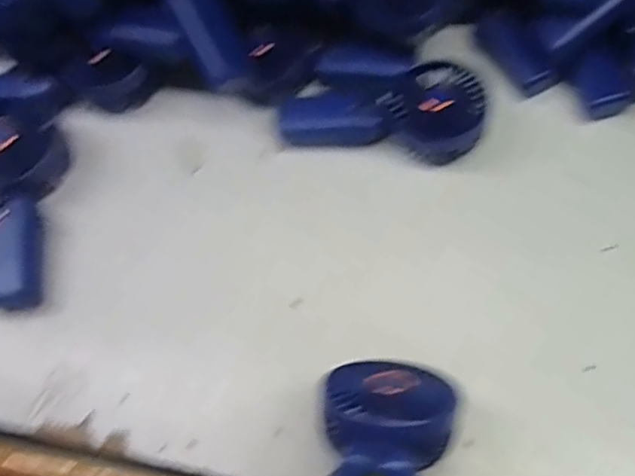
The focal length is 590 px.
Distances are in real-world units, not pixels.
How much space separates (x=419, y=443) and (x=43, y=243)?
1.181 feet

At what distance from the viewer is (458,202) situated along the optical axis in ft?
1.640

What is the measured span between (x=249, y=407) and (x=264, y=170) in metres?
0.214

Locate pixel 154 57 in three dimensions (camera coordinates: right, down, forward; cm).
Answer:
(-13.9, -15.5, 55.9)

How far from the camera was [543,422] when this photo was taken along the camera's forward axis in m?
0.407

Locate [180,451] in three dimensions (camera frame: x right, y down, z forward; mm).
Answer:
(-99, 157, 433)

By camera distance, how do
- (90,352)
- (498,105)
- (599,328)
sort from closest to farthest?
(599,328), (90,352), (498,105)

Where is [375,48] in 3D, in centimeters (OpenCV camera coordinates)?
(5.6, -17.2, 55.9)

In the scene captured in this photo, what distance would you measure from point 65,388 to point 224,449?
0.135m

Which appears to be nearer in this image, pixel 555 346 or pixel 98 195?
pixel 555 346

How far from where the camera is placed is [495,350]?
1.442 ft

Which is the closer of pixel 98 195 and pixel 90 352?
pixel 90 352

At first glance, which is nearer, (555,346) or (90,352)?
(555,346)

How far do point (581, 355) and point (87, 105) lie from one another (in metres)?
0.486

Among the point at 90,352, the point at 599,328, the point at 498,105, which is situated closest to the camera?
the point at 599,328

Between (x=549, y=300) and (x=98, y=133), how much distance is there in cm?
42.7

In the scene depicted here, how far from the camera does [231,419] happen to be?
43.7 cm

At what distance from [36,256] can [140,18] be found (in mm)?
215

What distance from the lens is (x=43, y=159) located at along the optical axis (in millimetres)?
537

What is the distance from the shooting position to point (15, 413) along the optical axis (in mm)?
464

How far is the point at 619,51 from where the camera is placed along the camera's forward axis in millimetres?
508

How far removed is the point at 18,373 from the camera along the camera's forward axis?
47.9 cm

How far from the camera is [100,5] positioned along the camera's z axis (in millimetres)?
529
